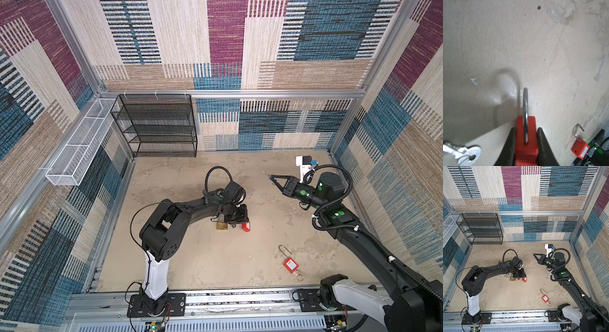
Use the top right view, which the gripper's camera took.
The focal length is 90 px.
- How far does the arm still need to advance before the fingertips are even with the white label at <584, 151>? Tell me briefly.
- 7.7 cm forward.
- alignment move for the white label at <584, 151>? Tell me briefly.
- Move 15.1 cm to the right and 17.7 cm down.
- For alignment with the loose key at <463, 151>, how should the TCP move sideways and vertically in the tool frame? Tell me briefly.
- Correction is 5.8 cm to the left and 0.5 cm down.
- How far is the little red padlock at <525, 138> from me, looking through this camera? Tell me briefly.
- I'd estimate 7.3 cm.
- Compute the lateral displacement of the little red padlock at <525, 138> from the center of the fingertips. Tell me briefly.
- Should be 0.1 cm to the left.
